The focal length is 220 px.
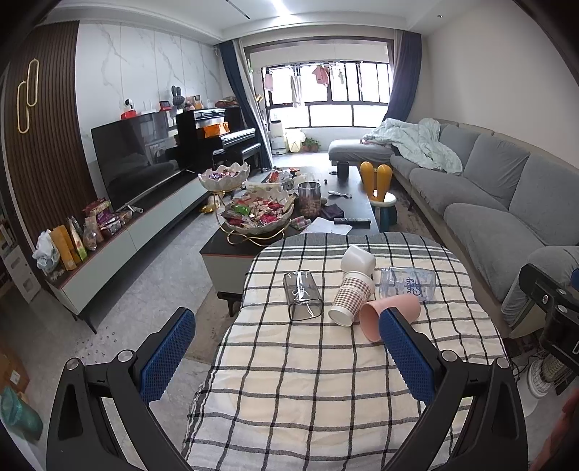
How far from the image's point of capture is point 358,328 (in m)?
0.391

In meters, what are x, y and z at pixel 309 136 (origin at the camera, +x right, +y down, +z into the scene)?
(0.501, -2.394, 4.401)

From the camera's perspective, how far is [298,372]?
1.083 ft

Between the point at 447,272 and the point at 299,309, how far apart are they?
0.401 metres

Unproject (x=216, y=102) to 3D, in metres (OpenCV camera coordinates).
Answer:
(-1.098, -2.236, 2.807)

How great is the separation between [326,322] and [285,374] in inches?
5.21

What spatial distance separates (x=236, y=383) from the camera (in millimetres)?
317

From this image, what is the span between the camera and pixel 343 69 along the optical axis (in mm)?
3212

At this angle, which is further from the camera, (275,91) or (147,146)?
(275,91)

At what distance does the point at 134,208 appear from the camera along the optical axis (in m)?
1.416

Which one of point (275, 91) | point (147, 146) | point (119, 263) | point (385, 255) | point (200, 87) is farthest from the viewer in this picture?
point (275, 91)

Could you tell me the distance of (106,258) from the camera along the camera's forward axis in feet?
3.461

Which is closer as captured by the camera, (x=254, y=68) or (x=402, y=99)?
(x=402, y=99)

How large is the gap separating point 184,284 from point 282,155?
3720mm

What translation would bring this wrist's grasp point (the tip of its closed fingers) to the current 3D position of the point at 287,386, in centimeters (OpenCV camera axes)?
(0.2, 19.1, 17.9)

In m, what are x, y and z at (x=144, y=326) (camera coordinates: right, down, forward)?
(-0.799, 0.449, 1.010)

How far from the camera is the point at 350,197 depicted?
1135 mm

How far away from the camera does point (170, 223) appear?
172.4 centimetres

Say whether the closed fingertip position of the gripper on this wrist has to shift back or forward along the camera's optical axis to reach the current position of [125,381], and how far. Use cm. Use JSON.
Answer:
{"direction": "back", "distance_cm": 8.2}

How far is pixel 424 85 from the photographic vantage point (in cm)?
218.1

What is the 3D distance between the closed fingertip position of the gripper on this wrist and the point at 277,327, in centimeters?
31.0

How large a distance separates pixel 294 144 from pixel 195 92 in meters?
2.593

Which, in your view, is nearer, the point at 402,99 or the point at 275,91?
the point at 402,99

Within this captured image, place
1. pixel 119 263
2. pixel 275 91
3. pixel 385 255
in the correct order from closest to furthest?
pixel 385 255 < pixel 119 263 < pixel 275 91

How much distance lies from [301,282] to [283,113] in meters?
4.771

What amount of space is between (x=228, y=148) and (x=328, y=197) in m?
1.916

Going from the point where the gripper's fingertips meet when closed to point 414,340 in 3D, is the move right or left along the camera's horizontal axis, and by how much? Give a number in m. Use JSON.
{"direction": "right", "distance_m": 0.053}
